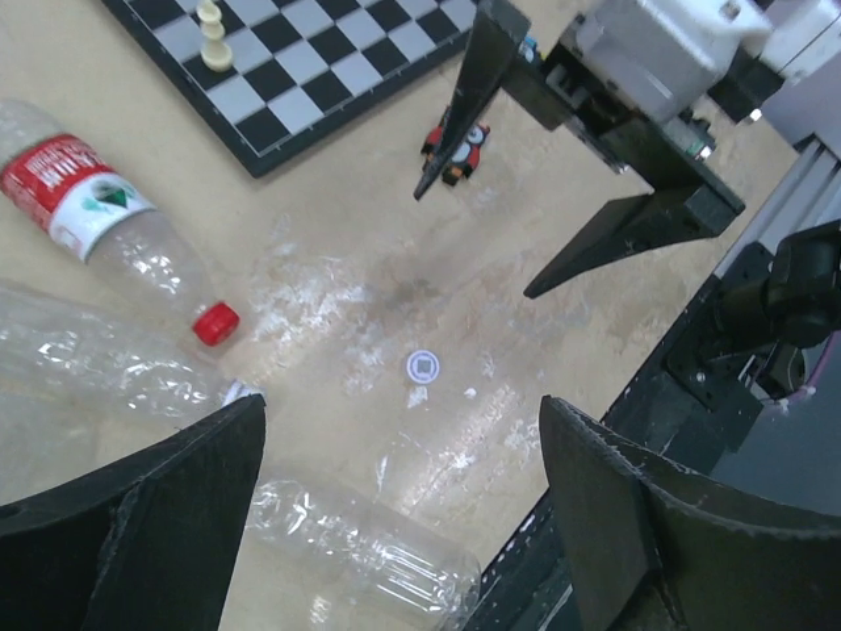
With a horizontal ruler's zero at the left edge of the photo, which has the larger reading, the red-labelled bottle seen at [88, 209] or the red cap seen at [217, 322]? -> the red cap
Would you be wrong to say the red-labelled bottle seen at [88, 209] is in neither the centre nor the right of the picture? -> no
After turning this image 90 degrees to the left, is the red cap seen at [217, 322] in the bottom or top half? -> bottom
